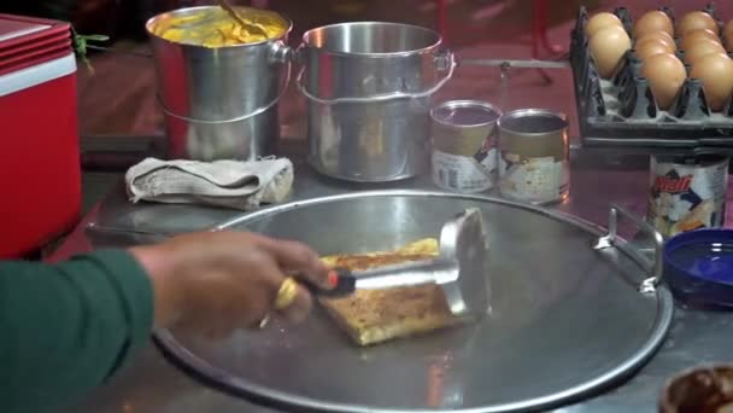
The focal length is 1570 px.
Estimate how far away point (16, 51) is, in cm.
152.0
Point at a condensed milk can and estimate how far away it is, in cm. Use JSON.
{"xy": [534, 156], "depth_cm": 157.4}
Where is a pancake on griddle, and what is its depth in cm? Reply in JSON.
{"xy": [390, 302], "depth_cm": 140.8}
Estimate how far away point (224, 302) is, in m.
1.209
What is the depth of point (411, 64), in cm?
159.7
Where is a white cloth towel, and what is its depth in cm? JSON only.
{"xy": [211, 182], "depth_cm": 159.6}
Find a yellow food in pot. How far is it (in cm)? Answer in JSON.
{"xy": [218, 28], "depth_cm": 170.6}
